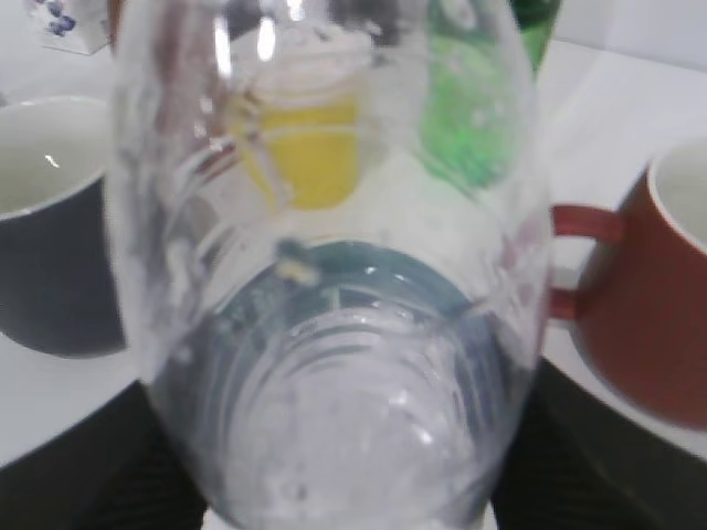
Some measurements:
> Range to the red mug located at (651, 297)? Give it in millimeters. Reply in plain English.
I'd estimate 168 mm.
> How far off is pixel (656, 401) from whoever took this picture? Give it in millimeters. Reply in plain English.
187 mm.
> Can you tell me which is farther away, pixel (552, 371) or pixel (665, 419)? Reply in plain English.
pixel (665, 419)
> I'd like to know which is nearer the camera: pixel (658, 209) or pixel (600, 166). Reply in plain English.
That would be pixel (658, 209).
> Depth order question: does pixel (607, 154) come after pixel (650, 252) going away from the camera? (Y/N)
Y
